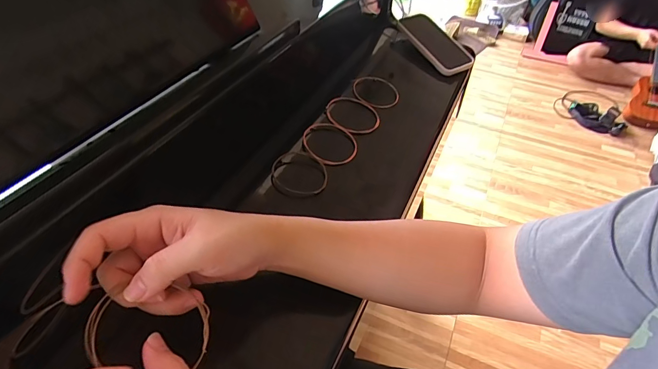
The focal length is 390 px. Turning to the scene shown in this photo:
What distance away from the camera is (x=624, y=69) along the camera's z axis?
2.083 m

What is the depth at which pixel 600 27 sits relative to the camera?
207.1 centimetres

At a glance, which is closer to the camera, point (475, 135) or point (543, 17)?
point (475, 135)

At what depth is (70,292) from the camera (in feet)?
0.732

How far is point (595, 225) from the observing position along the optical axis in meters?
0.286

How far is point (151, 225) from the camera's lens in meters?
0.257

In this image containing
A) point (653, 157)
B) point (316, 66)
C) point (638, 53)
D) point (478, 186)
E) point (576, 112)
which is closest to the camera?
point (316, 66)

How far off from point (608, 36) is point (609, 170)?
0.941 metres

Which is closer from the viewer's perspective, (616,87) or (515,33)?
(616,87)

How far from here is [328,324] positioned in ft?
1.258

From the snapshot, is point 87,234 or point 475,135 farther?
point 475,135

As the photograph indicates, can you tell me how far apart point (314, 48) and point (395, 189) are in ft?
1.000

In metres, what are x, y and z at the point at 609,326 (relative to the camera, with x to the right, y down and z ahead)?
(0.208, 0.105, 0.277)

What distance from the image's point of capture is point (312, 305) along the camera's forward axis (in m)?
0.386

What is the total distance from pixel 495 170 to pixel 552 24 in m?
1.186

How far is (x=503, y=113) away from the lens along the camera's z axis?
6.107ft

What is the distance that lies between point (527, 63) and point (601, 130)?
1.924 ft

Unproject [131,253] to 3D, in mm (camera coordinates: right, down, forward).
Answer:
(-134, 47, 263)

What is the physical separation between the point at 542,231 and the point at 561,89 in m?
2.072

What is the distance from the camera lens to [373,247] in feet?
1.075

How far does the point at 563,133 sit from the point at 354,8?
150.4 cm

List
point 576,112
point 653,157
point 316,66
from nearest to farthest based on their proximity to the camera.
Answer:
1. point 316,66
2. point 653,157
3. point 576,112

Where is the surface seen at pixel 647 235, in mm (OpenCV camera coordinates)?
(211, 34, 249)
